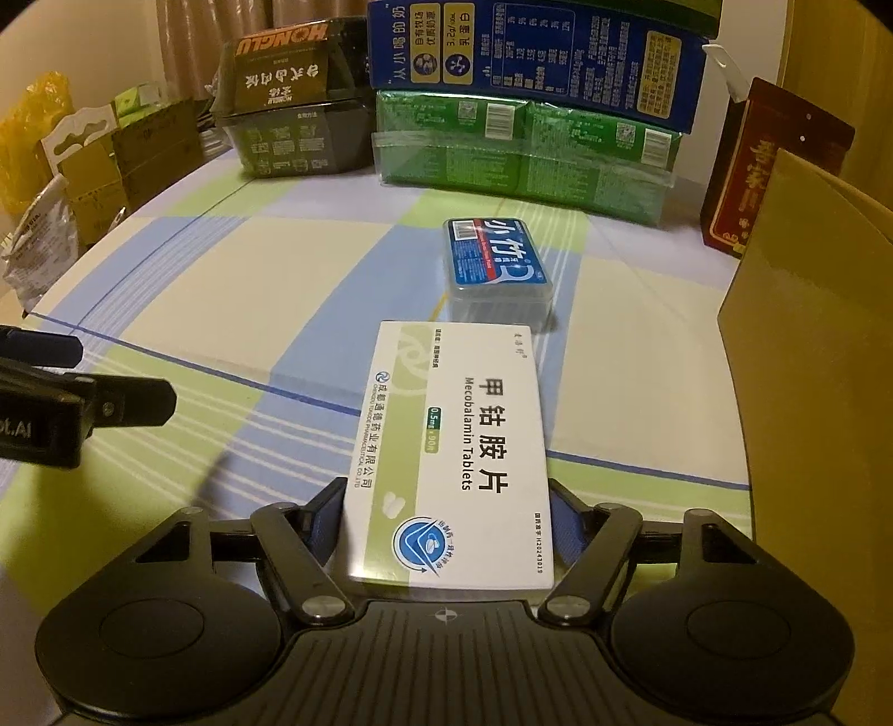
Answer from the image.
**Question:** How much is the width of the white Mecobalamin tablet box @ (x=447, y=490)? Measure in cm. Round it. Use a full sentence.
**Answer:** From the image, the width of the white Mecobalamin tablet box @ (x=447, y=490) is estimated at 6 centimetres.

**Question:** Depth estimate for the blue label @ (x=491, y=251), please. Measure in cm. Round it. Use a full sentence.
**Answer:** The camera sees the blue label @ (x=491, y=251) at a depth of 23 centimetres.

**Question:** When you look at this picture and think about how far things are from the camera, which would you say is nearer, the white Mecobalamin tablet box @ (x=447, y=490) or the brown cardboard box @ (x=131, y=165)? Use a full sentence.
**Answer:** Checking the white Mecobalamin tablet box @ (x=447, y=490) against the brown cardboard box @ (x=131, y=165), the one with less depth is the white Mecobalamin tablet box.

